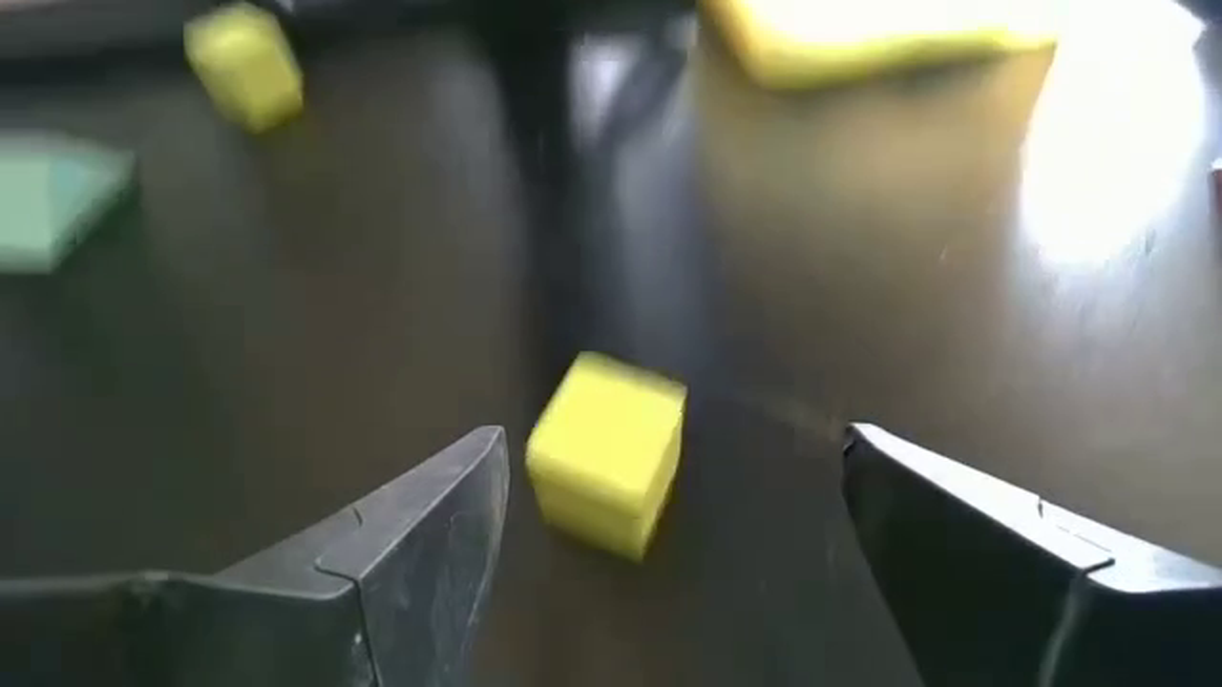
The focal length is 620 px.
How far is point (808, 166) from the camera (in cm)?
25.0
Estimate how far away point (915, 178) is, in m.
0.244
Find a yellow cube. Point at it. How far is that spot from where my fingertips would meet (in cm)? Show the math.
Where the fingertips would meet: pixel (681, 452), depth ≈ 10.9 cm
Yellow cube: pixel (239, 54), depth ≈ 26.3 cm
Ahead = object depth − fingertip depth = 26.3 − 10.9 = 15.4 cm
Right of the fingertips ≈ -17.4 cm
Down from the fingertips ≈ -14.4 cm
Straight-line distance = √(ahead² + right² + down²) = √(15.4² + (-17.4)² + (-14.4)²) = 27.3 cm
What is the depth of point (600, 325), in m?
0.201
